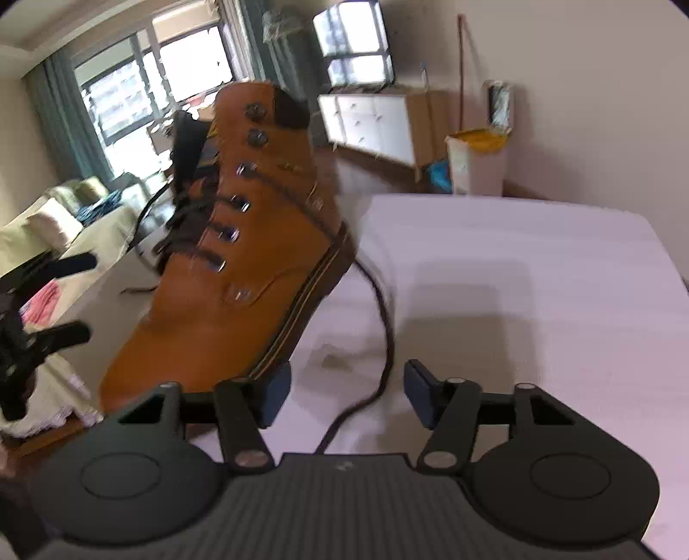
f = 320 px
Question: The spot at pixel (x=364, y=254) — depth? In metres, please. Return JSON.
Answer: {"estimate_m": 0.320}

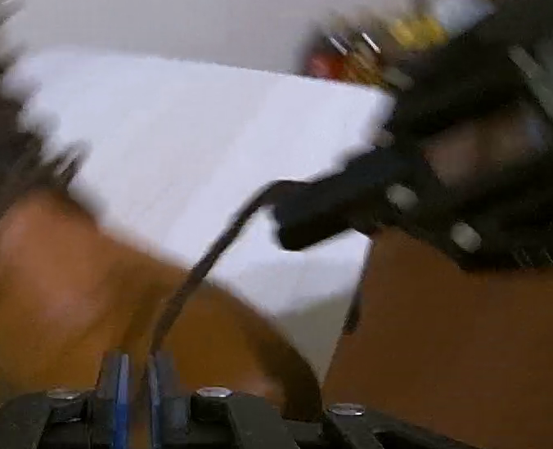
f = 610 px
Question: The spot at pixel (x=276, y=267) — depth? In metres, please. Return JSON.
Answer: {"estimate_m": 0.344}

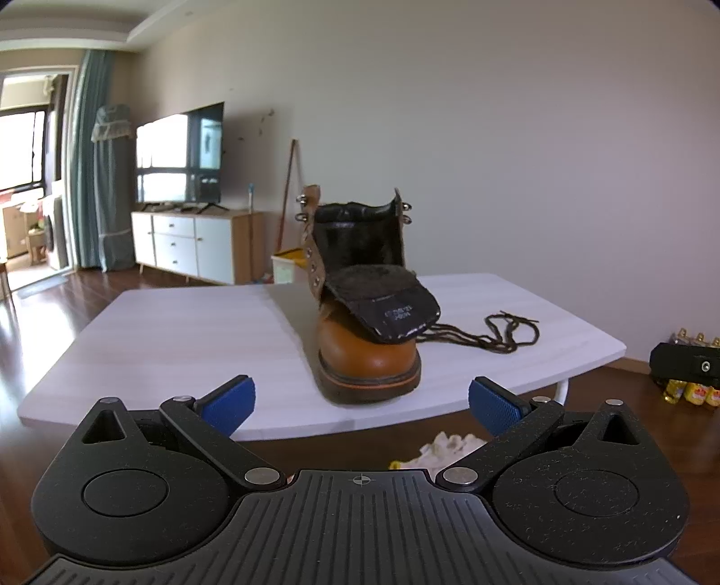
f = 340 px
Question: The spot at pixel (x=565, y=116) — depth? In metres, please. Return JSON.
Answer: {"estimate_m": 1.291}

